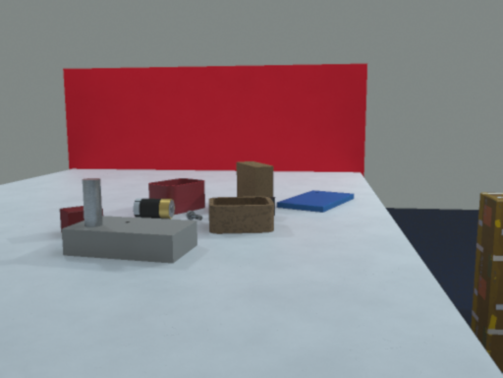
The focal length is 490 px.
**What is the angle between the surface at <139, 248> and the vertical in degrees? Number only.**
0

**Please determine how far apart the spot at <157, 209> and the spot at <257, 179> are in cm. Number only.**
19

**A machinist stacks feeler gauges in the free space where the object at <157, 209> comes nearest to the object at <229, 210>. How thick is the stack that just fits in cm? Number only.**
7

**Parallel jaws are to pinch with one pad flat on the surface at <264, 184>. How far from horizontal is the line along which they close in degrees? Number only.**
0

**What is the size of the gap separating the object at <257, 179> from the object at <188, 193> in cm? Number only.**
8

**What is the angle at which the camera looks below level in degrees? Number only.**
9

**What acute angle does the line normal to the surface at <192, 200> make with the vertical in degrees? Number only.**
90

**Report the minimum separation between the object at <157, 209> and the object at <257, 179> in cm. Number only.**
15

